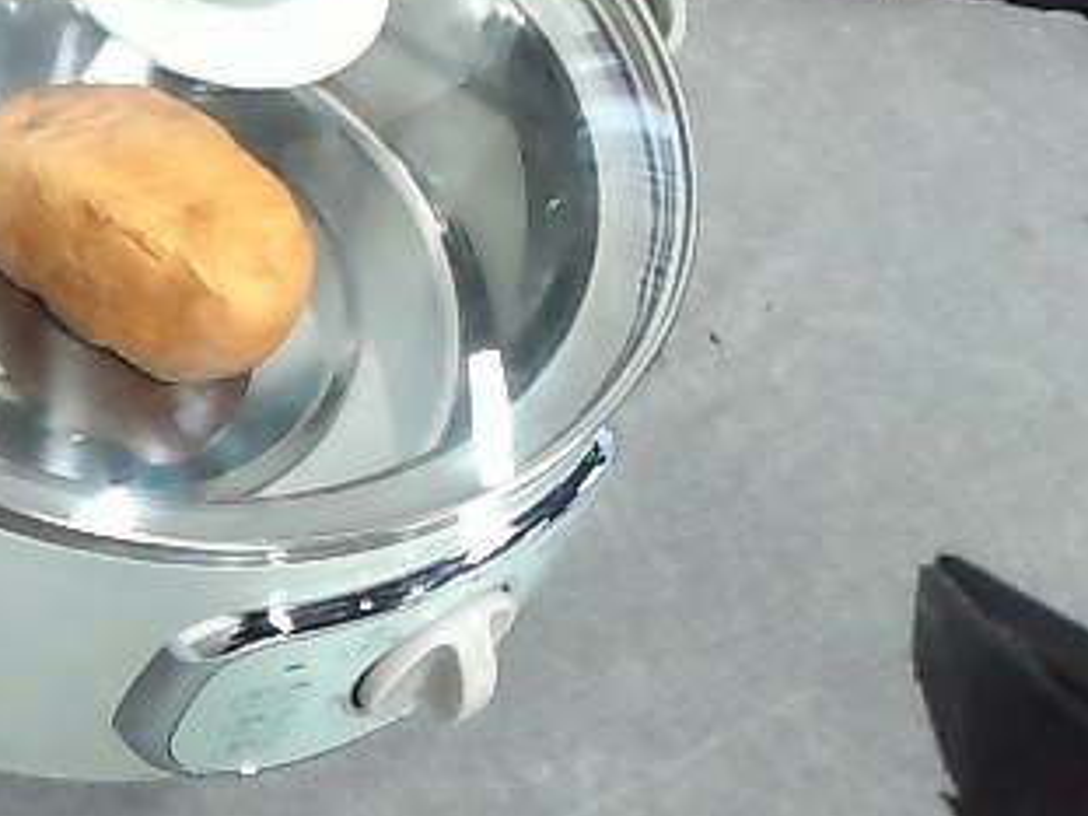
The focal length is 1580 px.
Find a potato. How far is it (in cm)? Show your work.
Location: (113, 201)
Opposite edges: (1, 107), (280, 340)
Apparent size = sqrt((280 - 1)^2 + (340 - 107)^2) = 363 px
Physical size ≈ 8.9 cm
Distance = focal length * physical size / apparent size = 1580 * 8.9 / 363 = 38.7 cm
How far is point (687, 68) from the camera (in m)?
0.617
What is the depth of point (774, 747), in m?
0.450
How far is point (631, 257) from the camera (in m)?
0.372
